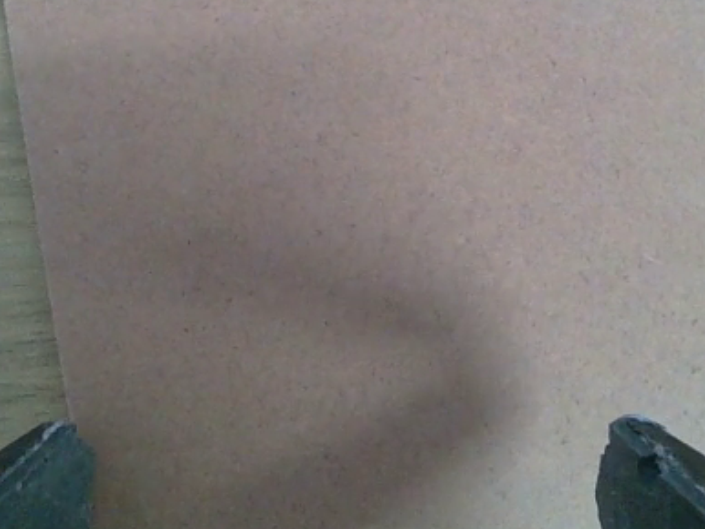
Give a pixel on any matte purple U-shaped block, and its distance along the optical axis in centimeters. No matte purple U-shaped block in view, so I can't say.
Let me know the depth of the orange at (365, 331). This photo doesn't show any orange.
